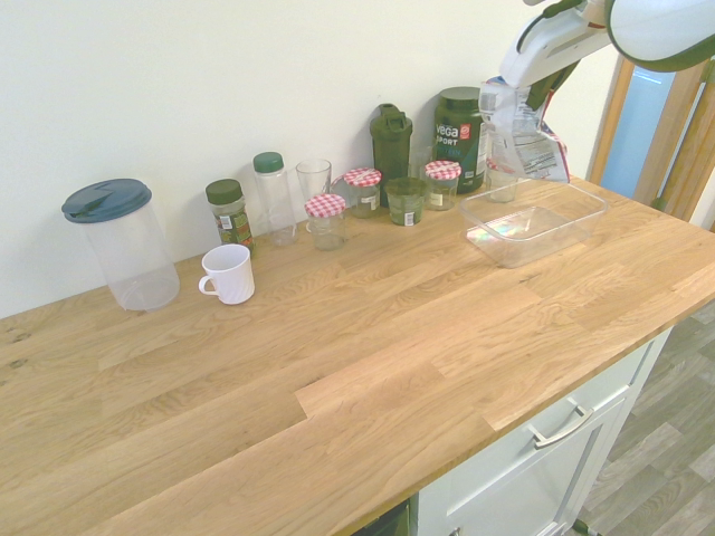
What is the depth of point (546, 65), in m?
0.49
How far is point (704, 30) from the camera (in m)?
0.30
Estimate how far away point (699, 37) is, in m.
0.31
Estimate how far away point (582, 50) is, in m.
0.51
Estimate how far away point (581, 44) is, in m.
0.49
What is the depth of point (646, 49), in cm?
33.3
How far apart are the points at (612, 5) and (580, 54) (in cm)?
19.5
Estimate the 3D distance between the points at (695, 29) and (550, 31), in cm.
16.6
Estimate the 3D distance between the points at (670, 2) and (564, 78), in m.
0.28
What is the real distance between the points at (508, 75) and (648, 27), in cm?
18.7
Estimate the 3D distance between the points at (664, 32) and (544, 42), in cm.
14.9
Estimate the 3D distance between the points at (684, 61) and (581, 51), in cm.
20.7
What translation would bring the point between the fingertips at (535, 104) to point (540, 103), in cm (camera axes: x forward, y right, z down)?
-2.5, -0.4, 0.8
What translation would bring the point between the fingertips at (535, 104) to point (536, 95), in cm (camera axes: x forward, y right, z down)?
-2.8, -1.0, -0.2
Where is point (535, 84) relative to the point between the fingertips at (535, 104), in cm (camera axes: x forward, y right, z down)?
-3.9, -1.6, -1.2
